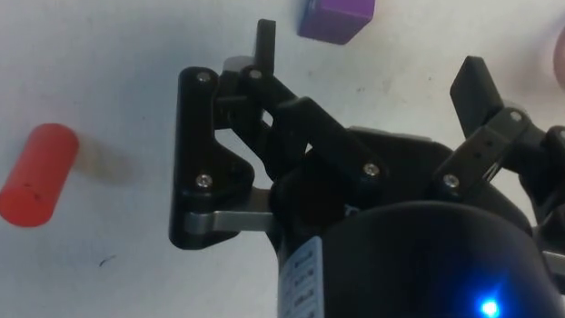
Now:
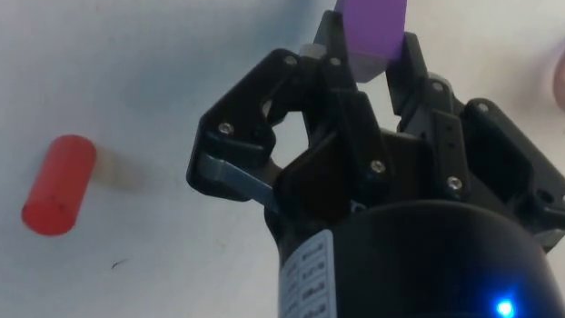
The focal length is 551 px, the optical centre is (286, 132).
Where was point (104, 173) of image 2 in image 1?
[87, 165]
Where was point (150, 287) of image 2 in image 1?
[141, 284]
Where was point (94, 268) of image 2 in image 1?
[82, 265]
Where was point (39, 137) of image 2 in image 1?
[19, 127]
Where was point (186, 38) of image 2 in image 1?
[167, 19]
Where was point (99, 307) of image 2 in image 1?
[89, 306]
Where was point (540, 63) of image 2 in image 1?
[540, 40]
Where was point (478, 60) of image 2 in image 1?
[473, 39]
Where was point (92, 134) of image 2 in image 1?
[73, 123]
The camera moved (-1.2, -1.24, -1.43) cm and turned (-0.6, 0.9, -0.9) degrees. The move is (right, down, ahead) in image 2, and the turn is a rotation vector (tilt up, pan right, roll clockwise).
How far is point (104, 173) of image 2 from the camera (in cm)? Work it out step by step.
Same point in image 1: (87, 165)
Lens distortion: small
With the camera's turn undone = (87, 165) rotated by (0.6, -0.9, 0.9) degrees = (77, 156)
Shift in x = 77 - 104 = -27 px
Pixels from centre = 77 - 286 = -209 px
Depth = (focal length * move right - pixels from centre * move ahead) / shift = (551 * (-1.2) - (-209) * (-1.43)) / (-27) = (-661.2 - 298.87) / (-27) = -960.07 / (-27) = 35.6 cm
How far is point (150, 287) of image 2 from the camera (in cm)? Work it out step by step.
Same point in image 1: (141, 284)
Lens distortion: small
With the camera's turn undone = (141, 284) rotated by (0.6, -0.9, 0.9) degrees = (130, 276)
Shift in x = 130 - 150 = -20 px
Pixels from centre = 130 - 286 = -156 px
Depth = (focal length * move right - pixels from centre * move ahead) / shift = (551 * (-1.2) - (-156) * (-1.43)) / (-20) = (-661.2 - 223.08) / (-20) = -884.28 / (-20) = 44.2 cm
